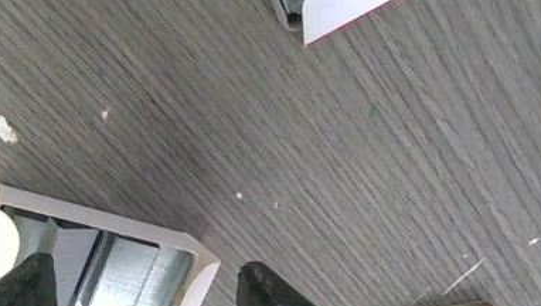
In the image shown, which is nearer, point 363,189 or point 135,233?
point 135,233

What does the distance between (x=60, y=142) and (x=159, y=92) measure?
0.03m

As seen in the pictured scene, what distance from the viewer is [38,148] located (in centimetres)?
14.8

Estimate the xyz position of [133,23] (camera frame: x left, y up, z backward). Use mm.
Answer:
(33, 31, -145)

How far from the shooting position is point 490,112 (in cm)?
18.9

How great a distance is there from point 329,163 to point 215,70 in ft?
0.14

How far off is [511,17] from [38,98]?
12.5 centimetres

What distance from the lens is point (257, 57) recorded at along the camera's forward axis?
15.9cm

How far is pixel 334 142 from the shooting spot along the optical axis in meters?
0.18

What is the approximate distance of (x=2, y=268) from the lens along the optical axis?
13.9cm

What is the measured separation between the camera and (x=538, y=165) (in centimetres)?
20.2

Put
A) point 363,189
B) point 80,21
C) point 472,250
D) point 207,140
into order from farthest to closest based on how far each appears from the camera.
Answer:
point 472,250
point 363,189
point 207,140
point 80,21

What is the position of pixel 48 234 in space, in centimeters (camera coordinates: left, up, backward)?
(5.4, -2.0, -14.3)

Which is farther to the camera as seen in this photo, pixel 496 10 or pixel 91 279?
pixel 496 10

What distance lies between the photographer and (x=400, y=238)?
197 mm

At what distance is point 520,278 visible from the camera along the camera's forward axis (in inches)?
8.64

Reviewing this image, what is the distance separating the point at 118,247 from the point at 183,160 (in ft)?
0.10

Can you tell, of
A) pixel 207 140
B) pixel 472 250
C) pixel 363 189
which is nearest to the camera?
pixel 207 140

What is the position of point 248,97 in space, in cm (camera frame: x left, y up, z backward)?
(0.6, 1.4, -16.2)

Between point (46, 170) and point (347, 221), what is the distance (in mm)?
89

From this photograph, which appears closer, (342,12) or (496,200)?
(342,12)

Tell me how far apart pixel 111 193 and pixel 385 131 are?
7.8 centimetres

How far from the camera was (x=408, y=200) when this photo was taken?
19.2cm
